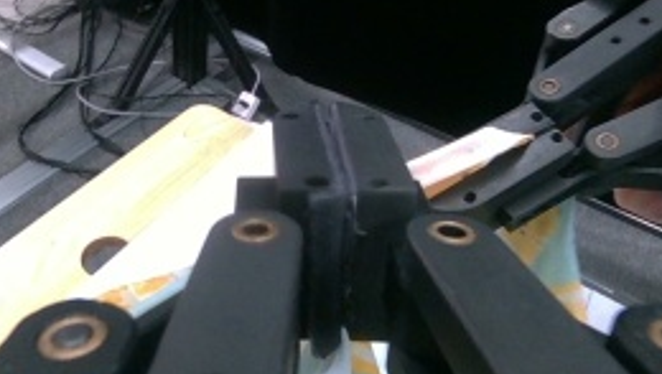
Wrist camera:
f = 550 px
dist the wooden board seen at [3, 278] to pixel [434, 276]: 50.6 centimeters
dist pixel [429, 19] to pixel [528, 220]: 122.5 centimeters
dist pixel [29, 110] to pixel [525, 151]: 159.8 centimeters
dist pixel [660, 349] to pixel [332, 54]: 146.6 centimeters
